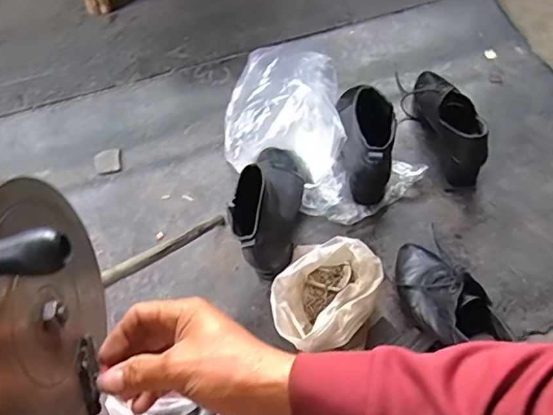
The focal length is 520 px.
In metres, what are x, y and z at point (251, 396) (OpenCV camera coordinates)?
(-0.015, 0.118, 0.321)

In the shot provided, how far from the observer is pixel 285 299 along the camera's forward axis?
67.4 centimetres

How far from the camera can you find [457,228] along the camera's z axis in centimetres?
77.5

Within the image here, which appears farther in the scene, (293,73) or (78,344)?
(293,73)

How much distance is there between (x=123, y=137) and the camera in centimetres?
86.7

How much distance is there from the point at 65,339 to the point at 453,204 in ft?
2.05

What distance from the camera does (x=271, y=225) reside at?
0.70 metres

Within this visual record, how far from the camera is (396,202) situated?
80.7 cm

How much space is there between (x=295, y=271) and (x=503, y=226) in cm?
33.8

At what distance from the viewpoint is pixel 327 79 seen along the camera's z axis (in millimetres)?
836

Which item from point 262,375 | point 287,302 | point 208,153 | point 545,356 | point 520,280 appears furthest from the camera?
point 208,153

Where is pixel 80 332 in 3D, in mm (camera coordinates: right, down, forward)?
(-133, 85, 347)

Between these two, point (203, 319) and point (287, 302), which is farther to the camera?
point (287, 302)

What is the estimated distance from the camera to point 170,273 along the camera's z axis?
0.77 metres

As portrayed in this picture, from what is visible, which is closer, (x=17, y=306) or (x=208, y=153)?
(x=17, y=306)

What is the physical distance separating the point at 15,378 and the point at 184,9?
2.693ft

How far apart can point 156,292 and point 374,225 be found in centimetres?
34.1

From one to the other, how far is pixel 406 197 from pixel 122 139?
47.6 cm

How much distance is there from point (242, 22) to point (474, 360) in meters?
0.79

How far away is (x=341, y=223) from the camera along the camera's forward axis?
2.580 ft

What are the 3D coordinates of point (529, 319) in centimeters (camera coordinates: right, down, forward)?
(34.8, 15.4, 71.3)

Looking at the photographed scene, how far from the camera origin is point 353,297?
68.3cm

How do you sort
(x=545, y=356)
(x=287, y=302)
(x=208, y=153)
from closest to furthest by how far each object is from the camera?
(x=545, y=356) → (x=287, y=302) → (x=208, y=153)
